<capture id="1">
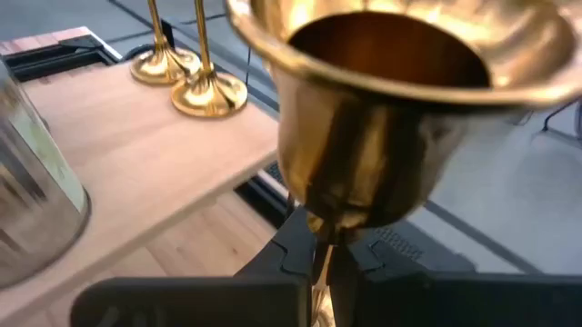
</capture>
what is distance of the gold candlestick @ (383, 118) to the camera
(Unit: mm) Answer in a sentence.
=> Along the camera's viewing axis, the gold candlestick @ (383, 118) is 48 millimeters out.
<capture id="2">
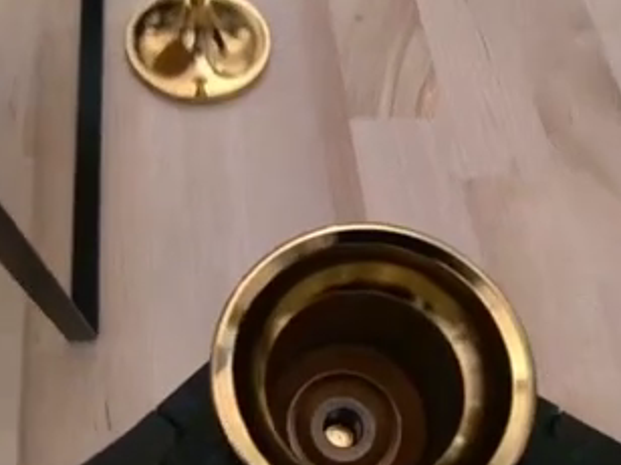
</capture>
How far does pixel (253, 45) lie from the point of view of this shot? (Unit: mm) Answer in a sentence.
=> The scene depth at pixel (253, 45) is 312 millimeters.
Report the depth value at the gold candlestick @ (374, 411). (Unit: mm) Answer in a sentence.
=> The depth of the gold candlestick @ (374, 411) is 96 millimeters.
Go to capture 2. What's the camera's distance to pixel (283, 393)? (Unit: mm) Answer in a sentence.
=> The image puts pixel (283, 393) at a depth of 94 millimeters.
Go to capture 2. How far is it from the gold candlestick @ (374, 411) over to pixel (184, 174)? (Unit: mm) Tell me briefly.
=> Straight-line distance, the gold candlestick @ (374, 411) to pixel (184, 174): 204 millimeters.
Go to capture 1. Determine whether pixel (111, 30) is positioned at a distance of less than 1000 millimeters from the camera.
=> No
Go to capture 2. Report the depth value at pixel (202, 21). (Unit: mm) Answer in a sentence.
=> The scene depth at pixel (202, 21) is 302 millimeters.
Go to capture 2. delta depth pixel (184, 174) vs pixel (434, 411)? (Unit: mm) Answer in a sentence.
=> The depth of pixel (184, 174) minus the depth of pixel (434, 411) comes out to 196 millimeters.
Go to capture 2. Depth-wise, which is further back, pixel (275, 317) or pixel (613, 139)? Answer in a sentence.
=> Comparing pixel (613, 139) and pixel (275, 317), the more distant object is pixel (613, 139).
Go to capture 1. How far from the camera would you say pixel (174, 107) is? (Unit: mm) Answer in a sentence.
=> From the lens, pixel (174, 107) is about 254 millimeters away.
